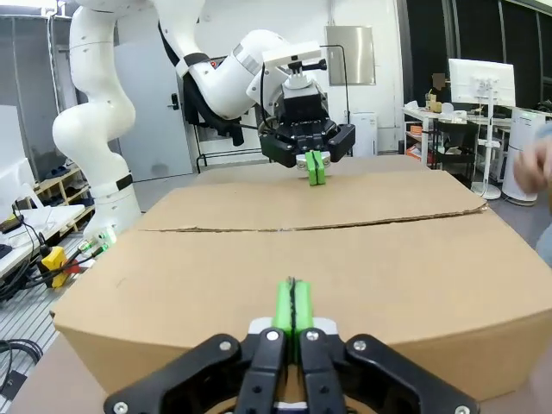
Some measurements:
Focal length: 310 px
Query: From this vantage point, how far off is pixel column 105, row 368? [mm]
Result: 158 mm
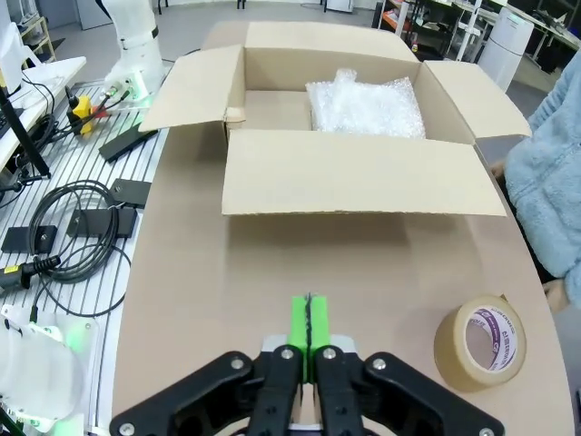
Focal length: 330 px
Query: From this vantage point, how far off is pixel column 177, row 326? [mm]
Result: 340 mm
